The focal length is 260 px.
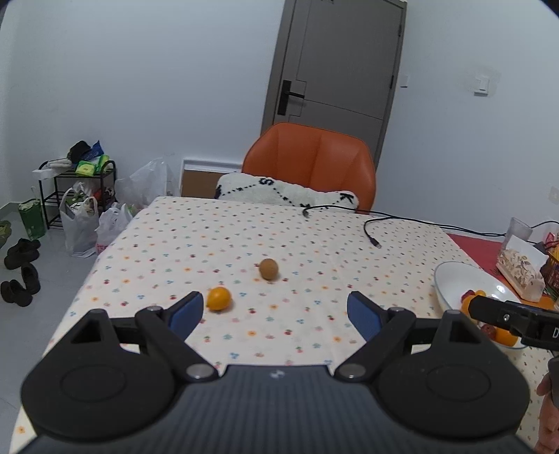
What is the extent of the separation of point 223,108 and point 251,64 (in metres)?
0.349

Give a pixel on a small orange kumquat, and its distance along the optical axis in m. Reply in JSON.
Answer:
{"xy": [218, 298], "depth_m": 0.259}

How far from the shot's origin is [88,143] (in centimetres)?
142.5

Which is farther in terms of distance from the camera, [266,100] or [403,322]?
[266,100]

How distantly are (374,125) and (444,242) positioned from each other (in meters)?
1.408

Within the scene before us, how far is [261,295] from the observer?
30.0 centimetres

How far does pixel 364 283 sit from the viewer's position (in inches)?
13.86

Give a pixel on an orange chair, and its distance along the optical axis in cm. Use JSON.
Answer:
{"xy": [310, 161], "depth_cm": 93.6}

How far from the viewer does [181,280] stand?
0.295 meters

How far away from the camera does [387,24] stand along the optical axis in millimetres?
1295

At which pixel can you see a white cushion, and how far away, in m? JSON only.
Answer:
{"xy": [286, 192], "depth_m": 0.848}

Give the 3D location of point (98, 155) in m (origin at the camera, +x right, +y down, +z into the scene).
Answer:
(-1.217, -0.531, 1.407)

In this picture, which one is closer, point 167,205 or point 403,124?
point 167,205

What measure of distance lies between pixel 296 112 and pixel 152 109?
37.44 inches

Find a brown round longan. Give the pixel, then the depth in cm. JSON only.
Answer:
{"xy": [269, 268], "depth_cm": 32.2}

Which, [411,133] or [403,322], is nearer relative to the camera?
[403,322]

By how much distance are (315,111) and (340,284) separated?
1529mm

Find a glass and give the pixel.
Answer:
(518, 231)

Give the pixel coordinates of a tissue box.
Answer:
(520, 276)

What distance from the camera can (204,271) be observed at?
1.046 ft

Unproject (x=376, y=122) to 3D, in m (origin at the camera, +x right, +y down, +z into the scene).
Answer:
(0.717, -0.803, 1.655)

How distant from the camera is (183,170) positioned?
1.576 m

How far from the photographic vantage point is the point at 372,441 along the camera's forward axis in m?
0.036
